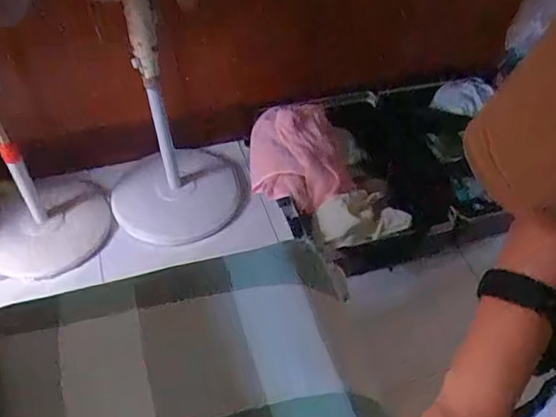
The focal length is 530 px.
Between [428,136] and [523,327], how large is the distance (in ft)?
4.601

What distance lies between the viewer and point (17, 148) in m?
1.595

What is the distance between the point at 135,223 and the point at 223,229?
294 mm

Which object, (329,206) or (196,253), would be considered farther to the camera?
(196,253)

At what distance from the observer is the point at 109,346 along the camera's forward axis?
896 millimetres

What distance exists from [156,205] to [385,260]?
0.739 metres

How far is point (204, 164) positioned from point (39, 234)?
52.9cm

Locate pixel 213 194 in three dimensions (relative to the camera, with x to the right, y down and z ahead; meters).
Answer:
(-0.213, -0.047, 1.780)

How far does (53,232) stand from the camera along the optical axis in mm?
1584

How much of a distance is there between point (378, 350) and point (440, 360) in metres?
0.158

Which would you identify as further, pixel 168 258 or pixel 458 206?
pixel 168 258

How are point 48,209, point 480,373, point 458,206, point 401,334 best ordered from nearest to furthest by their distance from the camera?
point 480,373
point 401,334
point 458,206
point 48,209

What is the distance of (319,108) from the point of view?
160.3 centimetres

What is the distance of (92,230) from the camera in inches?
64.29

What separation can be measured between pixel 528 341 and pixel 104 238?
143.9 centimetres

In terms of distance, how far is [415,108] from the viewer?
175.6 cm

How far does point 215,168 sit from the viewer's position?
176.9 centimetres

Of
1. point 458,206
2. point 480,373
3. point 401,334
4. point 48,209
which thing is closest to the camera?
point 480,373

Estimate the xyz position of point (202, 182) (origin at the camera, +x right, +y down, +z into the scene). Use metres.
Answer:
(-0.243, -0.082, 1.744)

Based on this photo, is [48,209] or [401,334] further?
[48,209]

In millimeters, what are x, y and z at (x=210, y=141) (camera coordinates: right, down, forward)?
(-229, -228, 1839)

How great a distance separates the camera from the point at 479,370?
1.264ft

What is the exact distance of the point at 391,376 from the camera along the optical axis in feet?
4.078
